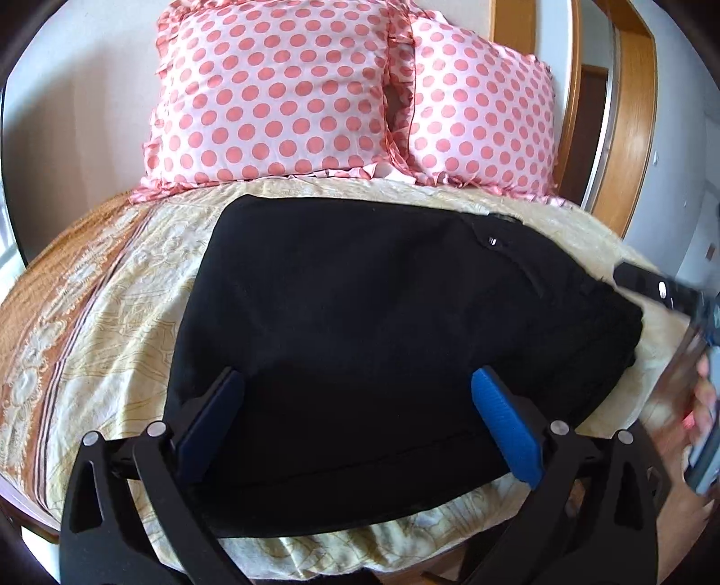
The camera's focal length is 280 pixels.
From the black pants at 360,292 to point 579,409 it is 14.6 cm.
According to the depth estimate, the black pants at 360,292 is 15.1 cm from the camera.
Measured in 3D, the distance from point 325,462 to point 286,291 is 9.1 cm.
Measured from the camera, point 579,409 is 10.8 cm away.
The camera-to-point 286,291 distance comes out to 14.8 cm.
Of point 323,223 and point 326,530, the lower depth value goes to point 326,530.
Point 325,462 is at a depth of 8.9 cm.
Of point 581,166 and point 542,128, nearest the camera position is point 542,128.
